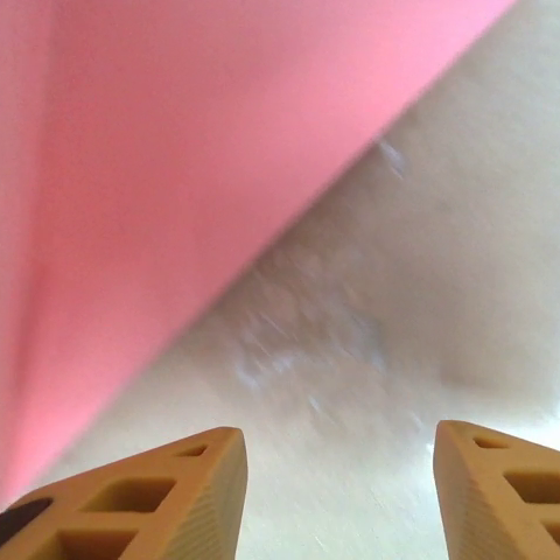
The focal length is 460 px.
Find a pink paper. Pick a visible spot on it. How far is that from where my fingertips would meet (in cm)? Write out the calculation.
Where the fingertips would meet: at (336, 443), depth ≈ 9.4 cm
Pink paper: at (203, 117), depth ≈ 10.8 cm
Ahead = object depth - fingertip depth = 10.8 - 9.4 = 1.4 cm
Right of the fingertips ≈ -3.2 cm
Down from the fingertips ≈ -7.2 cm
Total distance = sqrt(ahead^2 + right^2 + down^2) = sqrt(1.4^2 + (-3.2)^2 + (-7.2)^2) = 8.0 cm
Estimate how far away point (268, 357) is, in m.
0.121
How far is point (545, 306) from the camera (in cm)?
10.0
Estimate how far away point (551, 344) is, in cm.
10.1
